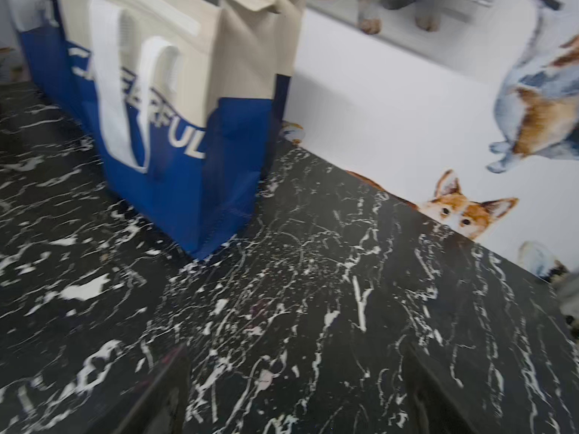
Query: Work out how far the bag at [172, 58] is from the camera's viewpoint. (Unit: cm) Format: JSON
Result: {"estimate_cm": 21.4}
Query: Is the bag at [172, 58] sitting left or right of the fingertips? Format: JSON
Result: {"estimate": "left"}
